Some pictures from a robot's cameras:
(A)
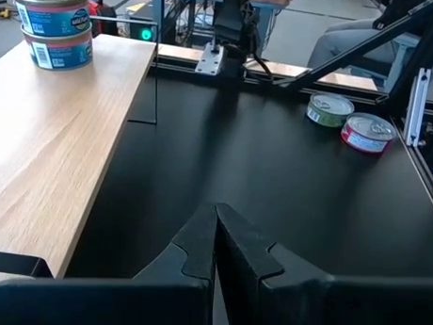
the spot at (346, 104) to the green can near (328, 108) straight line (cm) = 5
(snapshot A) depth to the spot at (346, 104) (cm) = 65
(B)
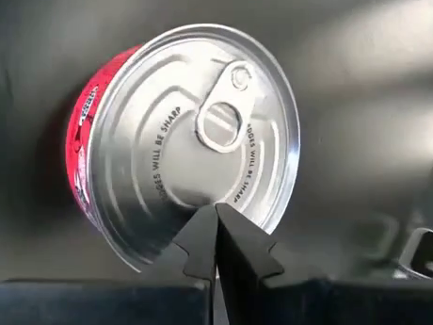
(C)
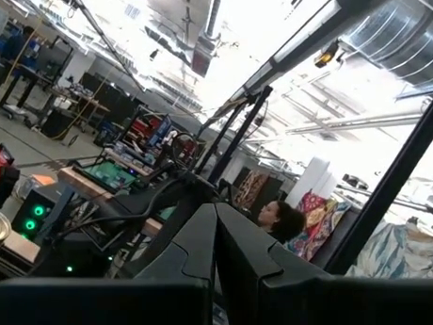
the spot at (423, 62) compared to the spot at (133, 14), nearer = spot at (423, 62)
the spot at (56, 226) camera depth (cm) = 182
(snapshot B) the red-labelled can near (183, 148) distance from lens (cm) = 10
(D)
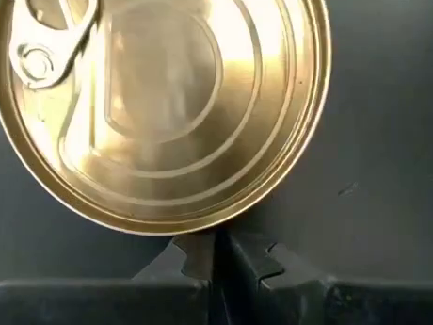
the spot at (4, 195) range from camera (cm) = 10
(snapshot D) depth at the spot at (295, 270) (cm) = 6
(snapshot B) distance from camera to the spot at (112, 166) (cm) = 9
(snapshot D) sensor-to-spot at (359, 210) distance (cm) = 10
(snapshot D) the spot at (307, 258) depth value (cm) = 10
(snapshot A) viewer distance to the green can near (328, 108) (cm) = 63
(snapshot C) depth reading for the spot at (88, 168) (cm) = 195
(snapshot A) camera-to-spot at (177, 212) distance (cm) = 42
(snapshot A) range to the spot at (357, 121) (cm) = 60
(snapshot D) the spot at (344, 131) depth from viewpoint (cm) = 11
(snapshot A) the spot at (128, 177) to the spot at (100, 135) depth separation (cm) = 17
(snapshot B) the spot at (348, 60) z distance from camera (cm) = 19
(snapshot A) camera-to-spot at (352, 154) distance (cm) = 57
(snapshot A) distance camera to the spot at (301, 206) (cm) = 46
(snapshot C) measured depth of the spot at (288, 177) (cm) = 508
